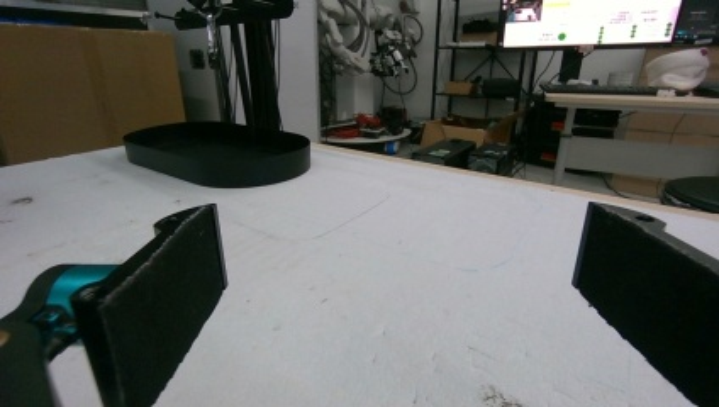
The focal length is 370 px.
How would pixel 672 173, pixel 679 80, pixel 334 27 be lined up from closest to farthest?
pixel 679 80 < pixel 672 173 < pixel 334 27

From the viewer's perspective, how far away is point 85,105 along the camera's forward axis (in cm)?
155.2

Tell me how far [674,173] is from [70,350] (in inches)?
78.53

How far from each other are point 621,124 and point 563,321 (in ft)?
7.170

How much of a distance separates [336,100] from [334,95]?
0.049 metres

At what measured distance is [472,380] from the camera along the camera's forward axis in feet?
0.531

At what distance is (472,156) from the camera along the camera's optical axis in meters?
1.727

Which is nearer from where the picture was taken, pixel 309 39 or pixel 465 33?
pixel 309 39

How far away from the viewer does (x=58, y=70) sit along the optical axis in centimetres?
145.8

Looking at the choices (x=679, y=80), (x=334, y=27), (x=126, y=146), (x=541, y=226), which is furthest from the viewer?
(x=334, y=27)

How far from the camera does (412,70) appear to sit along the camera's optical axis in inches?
132.45

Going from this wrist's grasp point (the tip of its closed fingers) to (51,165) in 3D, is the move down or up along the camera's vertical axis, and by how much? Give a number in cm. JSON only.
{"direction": "up", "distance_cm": 5.7}

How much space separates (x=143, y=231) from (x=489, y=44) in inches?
120.08

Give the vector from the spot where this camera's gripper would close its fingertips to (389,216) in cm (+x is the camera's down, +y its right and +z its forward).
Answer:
(0.5, 1.8, 21.4)

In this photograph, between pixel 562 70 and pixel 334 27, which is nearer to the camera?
pixel 562 70

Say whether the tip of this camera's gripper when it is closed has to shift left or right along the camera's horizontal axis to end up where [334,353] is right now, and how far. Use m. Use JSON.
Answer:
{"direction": "left", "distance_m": 0.020}

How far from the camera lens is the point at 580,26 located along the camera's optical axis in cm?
140.1

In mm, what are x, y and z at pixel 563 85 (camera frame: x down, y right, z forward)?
(-464, 809, 1448)

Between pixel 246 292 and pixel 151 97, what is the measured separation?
6.149 ft

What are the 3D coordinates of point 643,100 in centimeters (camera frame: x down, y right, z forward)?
(-31.7, 88.3, 113.5)

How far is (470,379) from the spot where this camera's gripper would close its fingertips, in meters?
0.096

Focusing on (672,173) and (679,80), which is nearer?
(679,80)

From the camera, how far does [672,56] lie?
132.1 centimetres

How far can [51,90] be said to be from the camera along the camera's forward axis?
4.773ft

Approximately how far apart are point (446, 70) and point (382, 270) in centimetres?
333.3

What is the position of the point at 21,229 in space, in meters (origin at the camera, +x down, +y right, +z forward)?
(0.022, -0.281, 0.304)

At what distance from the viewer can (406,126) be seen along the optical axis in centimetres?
336.8
